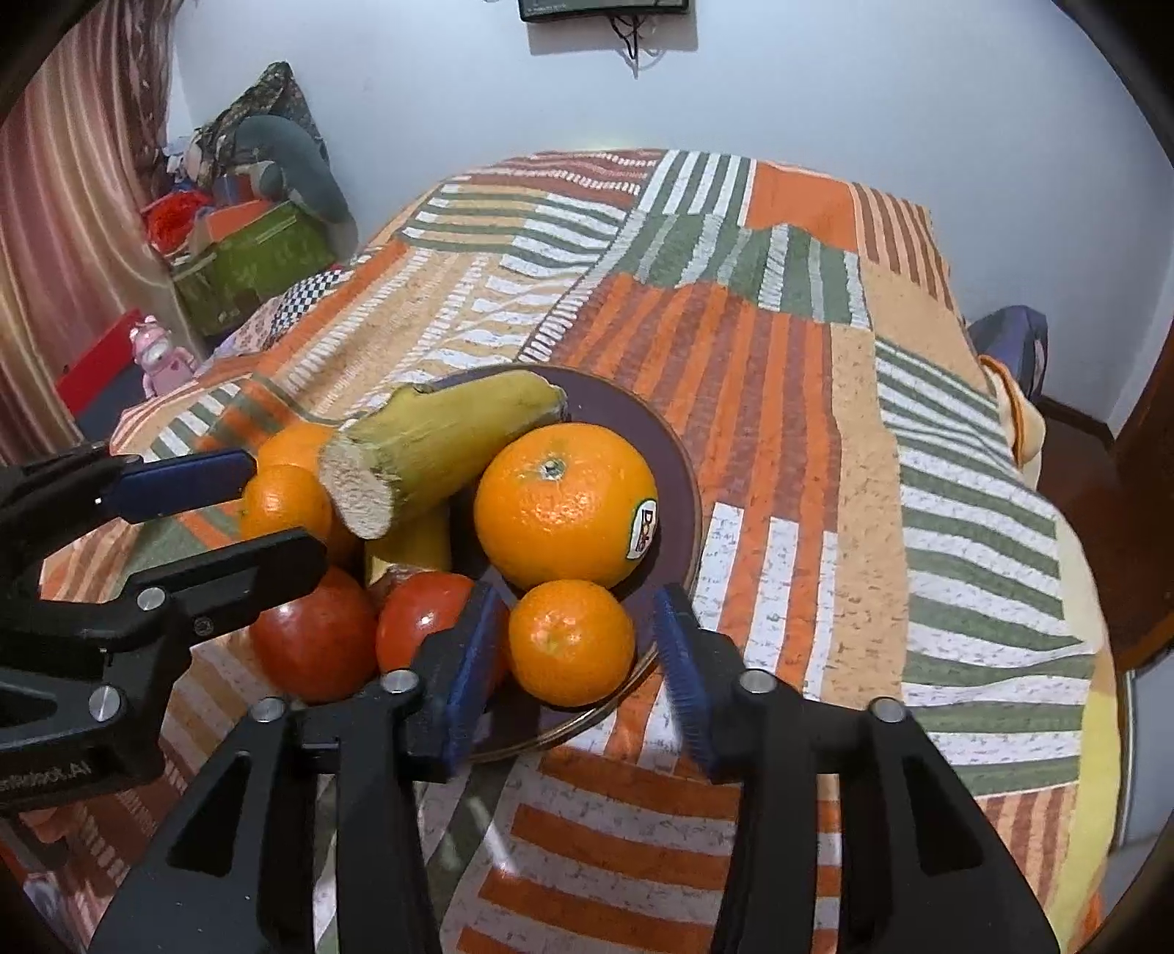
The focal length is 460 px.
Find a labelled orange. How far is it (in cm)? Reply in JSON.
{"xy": [564, 505], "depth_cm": 13.7}
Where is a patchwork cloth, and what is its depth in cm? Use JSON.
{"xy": [882, 551], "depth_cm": 15.6}
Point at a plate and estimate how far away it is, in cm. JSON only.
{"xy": [515, 723], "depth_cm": 12.7}
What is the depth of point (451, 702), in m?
0.07
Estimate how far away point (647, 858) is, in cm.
10.0
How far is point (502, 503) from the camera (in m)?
0.14
